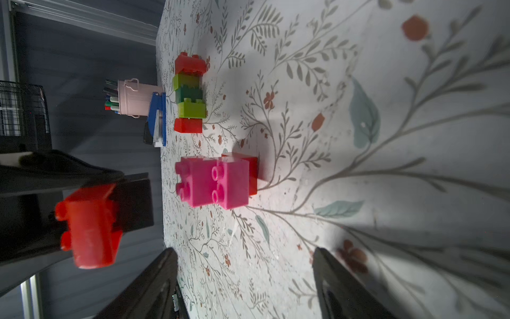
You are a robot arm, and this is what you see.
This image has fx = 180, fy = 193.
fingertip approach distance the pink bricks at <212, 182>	1.9 in.
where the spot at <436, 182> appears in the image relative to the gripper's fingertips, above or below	Above.
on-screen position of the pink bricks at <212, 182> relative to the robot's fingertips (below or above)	Above.
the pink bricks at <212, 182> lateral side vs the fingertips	Left.
